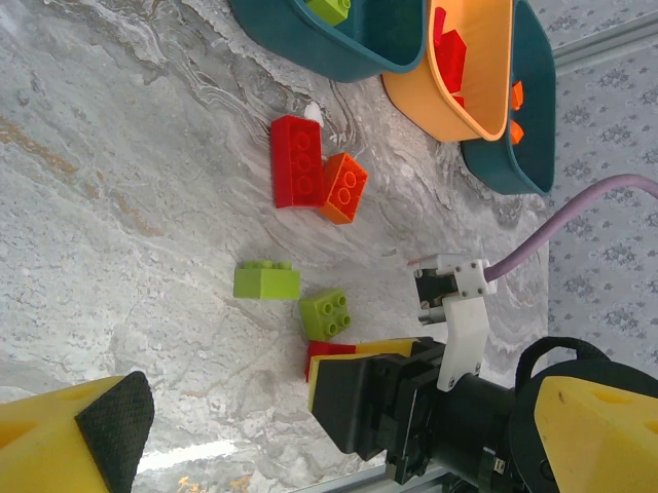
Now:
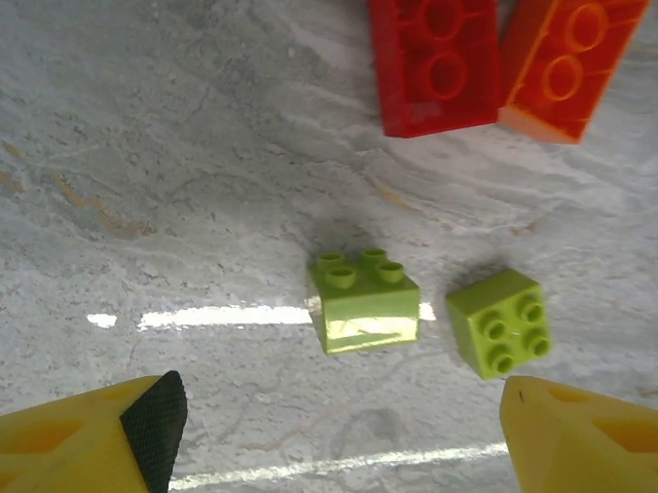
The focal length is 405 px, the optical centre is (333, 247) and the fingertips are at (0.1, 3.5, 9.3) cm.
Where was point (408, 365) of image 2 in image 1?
[281, 340]
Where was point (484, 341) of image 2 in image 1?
[322, 315]
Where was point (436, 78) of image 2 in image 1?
[302, 185]
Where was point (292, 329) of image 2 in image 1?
[224, 307]
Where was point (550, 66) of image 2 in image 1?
[340, 190]
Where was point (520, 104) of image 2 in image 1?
[331, 202]
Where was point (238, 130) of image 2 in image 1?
[211, 193]
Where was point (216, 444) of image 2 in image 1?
[168, 389]
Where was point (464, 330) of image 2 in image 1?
[311, 313]
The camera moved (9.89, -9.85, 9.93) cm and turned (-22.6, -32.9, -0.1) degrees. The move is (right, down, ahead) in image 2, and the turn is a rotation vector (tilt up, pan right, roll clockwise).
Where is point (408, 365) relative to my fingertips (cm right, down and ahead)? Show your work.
In image 1: (281, 340)
Lens distortion: small
Without the rotation = (281, 340) rotated by (22.6, 32.9, 0.1) degrees = (530, 174)
Disparity in y = 174 − 365 = -191 px
Pixels from centre = 174 − 247 = -73 px
Depth = (focal length × move down − pixels from centre × move ahead) ÷ disparity = (405 × (-9.85) − (-73) × 9.93) ÷ (-191) = (-3989.25 − (-724.89)) ÷ (-191) = -3264.36 ÷ (-191) = 17.1 cm
Right of the camera = (x − centre x) × depth ÷ focal length = (408 − 333) × 17.1 ÷ 405 = 3.2 cm
Down from the camera = (y − centre y) × depth ÷ focal length = (365 − 247) × 17.1 ÷ 405 = 5.0 cm
Offset = (right, down, depth) − fingertips = (3.2, 5.0, 17.1) − (0.1, 3.5, 9.3) = (3.1, 1.5, 7.8) cm
If I closed now, would that point be between the fingertips? no
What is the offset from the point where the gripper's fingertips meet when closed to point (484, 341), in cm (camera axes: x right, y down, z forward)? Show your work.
In image 1: (322, 315)
Lens distortion: small
Without the rotation = (322, 315) rotated by (22.6, 32.9, 0.1) degrees = (585, 146)
Disparity in y = 146 − 341 = -195 px
Pixels from centre = 146 − 247 = -101 px
Depth = (focal length × move down − pixels from centre × move ahead) ÷ disparity = (405 × (-9.85) − (-101) × 9.93) ÷ (-195) = (-3989.25 − (-1002.93)) ÷ (-195) = -2986.32 ÷ (-195) = 15.3 cm
Right of the camera = (x − centre x) × depth ÷ focal length = (484 − 333) × 15.3 ÷ 405 = 5.7 cm
Down from the camera = (y − centre y) × depth ÷ focal length = (341 − 247) × 15.3 ÷ 405 = 3.6 cm
Offset = (right, down, depth) − fingertips = (5.7, 3.6, 15.3) − (0.1, 3.5, 9.3) = (5.6, 0.1, 6.0) cm
If I closed now, would that point be between the fingertips? no
